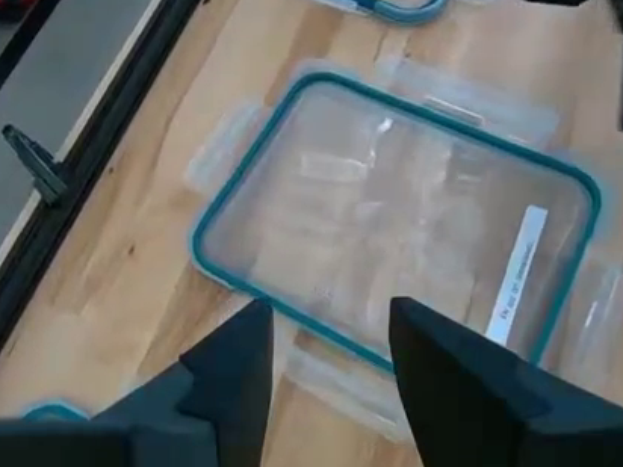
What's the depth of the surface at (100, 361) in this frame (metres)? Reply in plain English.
The distance between the lens and the surface at (100, 361) is 0.306m.
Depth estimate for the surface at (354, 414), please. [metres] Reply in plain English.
From the lens, the surface at (354, 414) is about 0.284m away.
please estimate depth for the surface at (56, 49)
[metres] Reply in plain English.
From the lens, the surface at (56, 49) is about 1.417m away.
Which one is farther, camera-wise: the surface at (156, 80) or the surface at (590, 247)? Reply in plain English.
Comparing the surface at (590, 247) and the surface at (156, 80), the more distant object is the surface at (156, 80).
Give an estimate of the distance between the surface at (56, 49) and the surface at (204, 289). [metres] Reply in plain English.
From the surface at (56, 49) to the surface at (204, 289) it is 1.421m.
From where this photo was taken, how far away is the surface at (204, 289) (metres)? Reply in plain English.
The surface at (204, 289) sits 0.320m from the camera.
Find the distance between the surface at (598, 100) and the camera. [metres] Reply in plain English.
Along the camera's viewing axis, the surface at (598, 100) is 0.354m out.
